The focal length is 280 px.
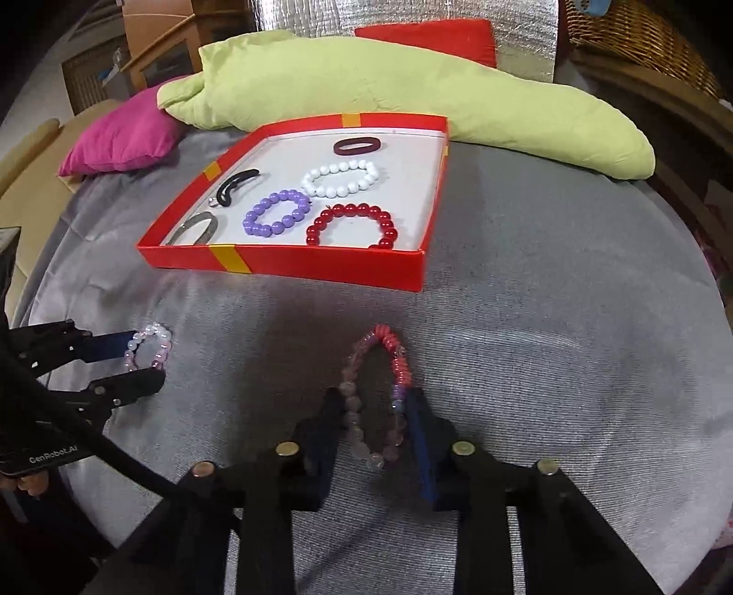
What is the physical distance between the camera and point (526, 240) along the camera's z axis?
18.4cm

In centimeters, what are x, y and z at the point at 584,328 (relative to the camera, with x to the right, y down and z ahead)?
(13.2, 0.4, 13.8)

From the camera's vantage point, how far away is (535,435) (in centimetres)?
11.0

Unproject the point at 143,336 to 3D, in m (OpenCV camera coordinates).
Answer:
(-0.173, 0.010, 0.162)

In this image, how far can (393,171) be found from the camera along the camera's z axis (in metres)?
0.235

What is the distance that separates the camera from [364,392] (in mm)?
131

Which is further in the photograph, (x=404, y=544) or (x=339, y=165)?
(x=339, y=165)

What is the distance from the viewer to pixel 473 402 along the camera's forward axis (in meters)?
0.123

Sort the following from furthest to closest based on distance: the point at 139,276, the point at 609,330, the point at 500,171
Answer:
the point at 500,171 > the point at 139,276 > the point at 609,330

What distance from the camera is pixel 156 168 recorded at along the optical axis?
42.7 cm

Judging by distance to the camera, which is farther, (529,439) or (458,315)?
(458,315)

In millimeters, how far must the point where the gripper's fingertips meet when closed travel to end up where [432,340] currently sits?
43

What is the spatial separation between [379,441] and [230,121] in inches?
19.30

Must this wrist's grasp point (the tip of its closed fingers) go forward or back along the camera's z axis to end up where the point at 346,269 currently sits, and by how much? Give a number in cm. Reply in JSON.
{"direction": "forward", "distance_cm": 2.8}

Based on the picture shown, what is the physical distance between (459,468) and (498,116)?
36.7 centimetres

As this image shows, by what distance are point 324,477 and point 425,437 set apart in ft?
0.113

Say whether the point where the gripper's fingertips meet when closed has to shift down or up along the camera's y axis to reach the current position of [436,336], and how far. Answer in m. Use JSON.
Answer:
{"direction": "up", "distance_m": 0.029}

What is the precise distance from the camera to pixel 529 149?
26.7cm

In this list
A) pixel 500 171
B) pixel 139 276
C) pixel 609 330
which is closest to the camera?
pixel 609 330

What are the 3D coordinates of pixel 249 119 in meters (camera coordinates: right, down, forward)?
(-0.190, -0.317, 0.324)

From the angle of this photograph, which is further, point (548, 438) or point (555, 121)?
point (555, 121)

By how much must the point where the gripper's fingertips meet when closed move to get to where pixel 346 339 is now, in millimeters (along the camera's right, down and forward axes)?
(-14, -27, 19)

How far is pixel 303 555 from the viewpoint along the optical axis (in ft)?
0.300

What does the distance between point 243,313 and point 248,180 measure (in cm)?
19.6

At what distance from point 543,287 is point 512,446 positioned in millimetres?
105

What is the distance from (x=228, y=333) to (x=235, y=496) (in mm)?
113

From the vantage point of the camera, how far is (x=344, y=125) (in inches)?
12.07
